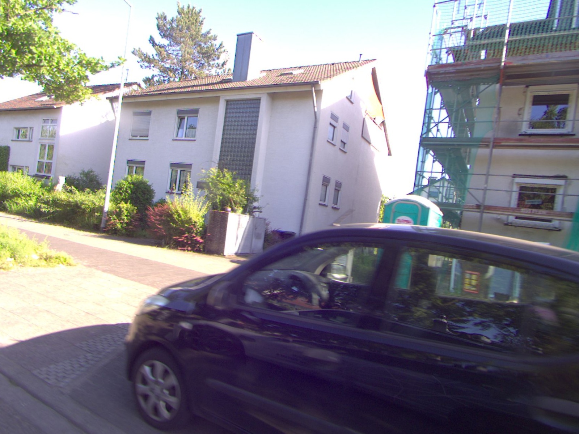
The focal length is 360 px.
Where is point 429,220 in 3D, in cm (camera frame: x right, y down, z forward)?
(321, 8, 821)

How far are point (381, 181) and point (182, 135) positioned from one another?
1317 centimetres

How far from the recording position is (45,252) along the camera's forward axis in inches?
295

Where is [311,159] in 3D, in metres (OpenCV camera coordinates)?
(0.93, -2.33, 15.21)

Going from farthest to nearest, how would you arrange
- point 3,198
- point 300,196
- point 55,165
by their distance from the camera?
point 55,165, point 3,198, point 300,196

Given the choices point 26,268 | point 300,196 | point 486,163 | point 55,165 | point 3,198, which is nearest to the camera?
point 26,268

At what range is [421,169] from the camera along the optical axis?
12.1 metres

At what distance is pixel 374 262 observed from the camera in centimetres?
186

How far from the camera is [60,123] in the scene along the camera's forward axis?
80.9 feet

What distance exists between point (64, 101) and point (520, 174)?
13.3 meters

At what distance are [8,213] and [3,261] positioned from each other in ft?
43.5

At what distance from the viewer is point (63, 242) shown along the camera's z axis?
10.1 m

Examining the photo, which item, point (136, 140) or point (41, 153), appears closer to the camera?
point (136, 140)

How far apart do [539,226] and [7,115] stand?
35574 mm

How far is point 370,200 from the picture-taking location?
22.6 meters

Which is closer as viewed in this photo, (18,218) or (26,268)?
(26,268)

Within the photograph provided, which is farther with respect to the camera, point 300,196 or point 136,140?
point 136,140

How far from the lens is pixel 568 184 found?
35.3 feet

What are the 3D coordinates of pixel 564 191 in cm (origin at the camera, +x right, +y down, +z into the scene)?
(822, -72, 1081)

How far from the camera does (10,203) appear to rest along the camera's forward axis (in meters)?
17.3

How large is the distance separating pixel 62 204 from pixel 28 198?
13.1 feet

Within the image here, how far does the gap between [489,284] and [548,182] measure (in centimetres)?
1157

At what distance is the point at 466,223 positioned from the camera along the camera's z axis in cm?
1203
